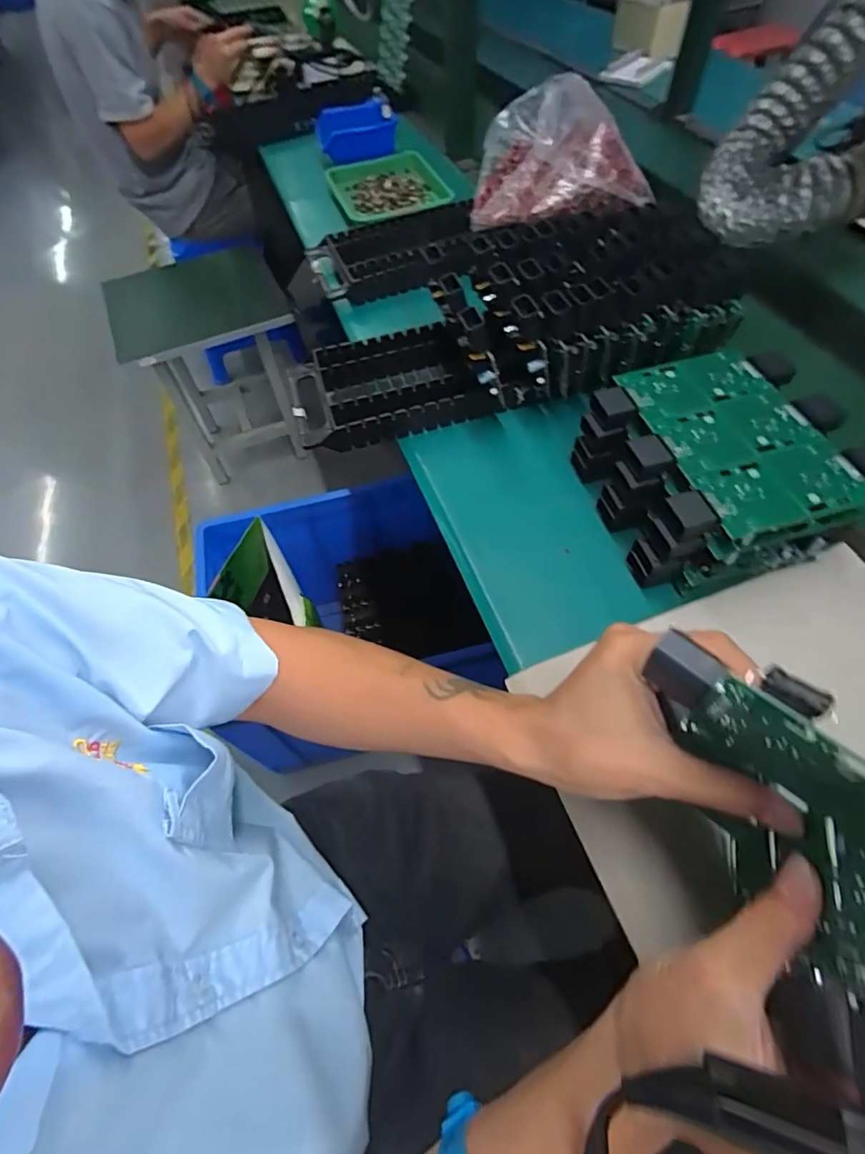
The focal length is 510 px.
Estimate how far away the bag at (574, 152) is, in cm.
68.3
